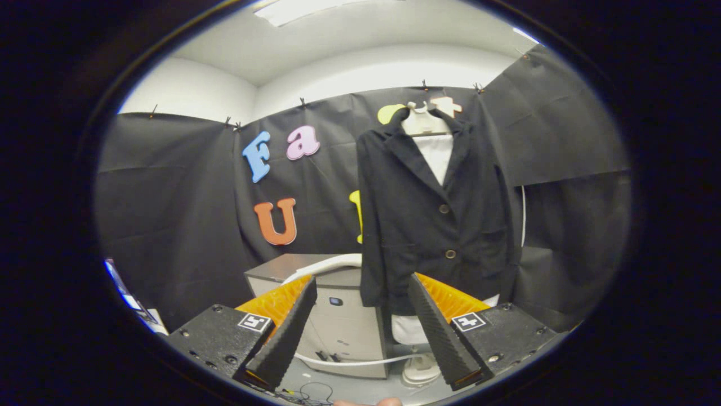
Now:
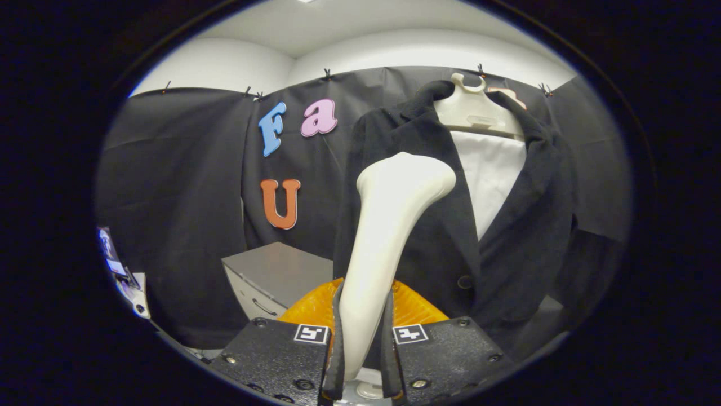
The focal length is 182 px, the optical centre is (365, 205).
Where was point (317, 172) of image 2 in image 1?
[308, 188]
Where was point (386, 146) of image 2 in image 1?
[382, 152]
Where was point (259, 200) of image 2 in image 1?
[255, 223]
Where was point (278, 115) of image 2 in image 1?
[263, 143]
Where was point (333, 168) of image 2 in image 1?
[323, 182]
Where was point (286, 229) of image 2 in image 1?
[287, 244]
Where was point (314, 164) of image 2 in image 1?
[305, 182]
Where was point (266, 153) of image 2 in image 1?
[255, 179]
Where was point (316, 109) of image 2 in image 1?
[298, 135]
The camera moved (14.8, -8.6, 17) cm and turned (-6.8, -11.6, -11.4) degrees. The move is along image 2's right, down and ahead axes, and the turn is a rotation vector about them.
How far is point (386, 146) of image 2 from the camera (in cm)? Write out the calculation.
In image 1: (382, 152)
Lens distortion: too large to triangulate
Estimated depth ≈ 24.1 cm
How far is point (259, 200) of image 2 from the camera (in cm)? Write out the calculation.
In image 1: (255, 223)
Lens distortion: too large to triangulate
Estimated depth ≈ 93.3 cm
